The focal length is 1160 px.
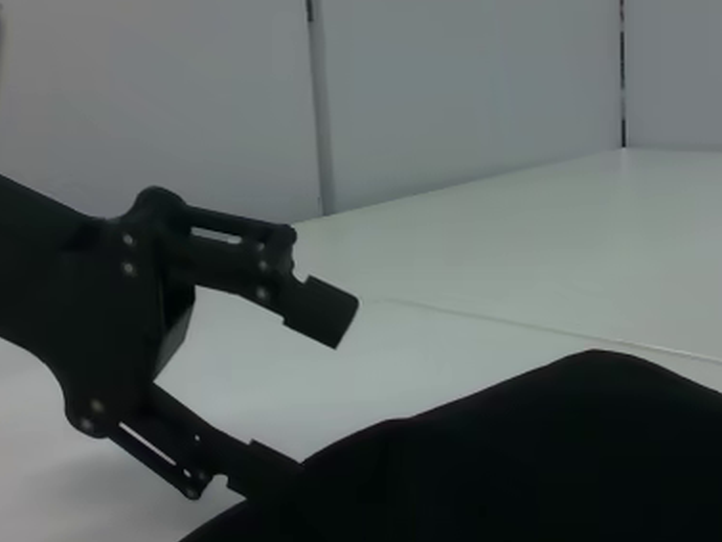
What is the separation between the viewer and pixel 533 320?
2.101 ft

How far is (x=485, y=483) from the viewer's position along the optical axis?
426 millimetres

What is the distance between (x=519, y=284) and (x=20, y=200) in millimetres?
406

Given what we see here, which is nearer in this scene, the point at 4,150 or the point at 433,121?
the point at 4,150

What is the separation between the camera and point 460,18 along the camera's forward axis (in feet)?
3.626

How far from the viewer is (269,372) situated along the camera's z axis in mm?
586

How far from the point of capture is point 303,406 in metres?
0.530

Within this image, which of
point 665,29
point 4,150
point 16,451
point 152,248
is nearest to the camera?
point 152,248

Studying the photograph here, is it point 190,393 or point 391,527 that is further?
point 190,393

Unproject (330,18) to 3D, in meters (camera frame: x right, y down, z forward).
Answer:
(-0.027, -0.226, 1.028)

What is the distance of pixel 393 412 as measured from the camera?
51.4 cm

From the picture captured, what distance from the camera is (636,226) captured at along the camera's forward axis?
87.6cm

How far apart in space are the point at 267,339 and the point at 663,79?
0.701 metres

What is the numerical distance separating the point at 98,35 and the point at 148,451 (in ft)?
1.899

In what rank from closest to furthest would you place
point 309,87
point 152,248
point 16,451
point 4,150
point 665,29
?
point 152,248, point 16,451, point 4,150, point 309,87, point 665,29

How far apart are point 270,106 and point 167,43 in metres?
0.111

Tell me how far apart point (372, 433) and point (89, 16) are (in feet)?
1.807

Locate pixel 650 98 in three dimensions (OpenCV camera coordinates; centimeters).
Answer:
(30.2, -18.0, 121.0)

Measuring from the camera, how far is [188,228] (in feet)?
1.272

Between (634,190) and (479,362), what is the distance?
503mm

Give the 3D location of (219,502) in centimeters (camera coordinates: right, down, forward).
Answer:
(-5.2, 8.6, 43.4)

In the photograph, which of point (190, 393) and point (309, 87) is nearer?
point (190, 393)

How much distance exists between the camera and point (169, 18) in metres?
0.946
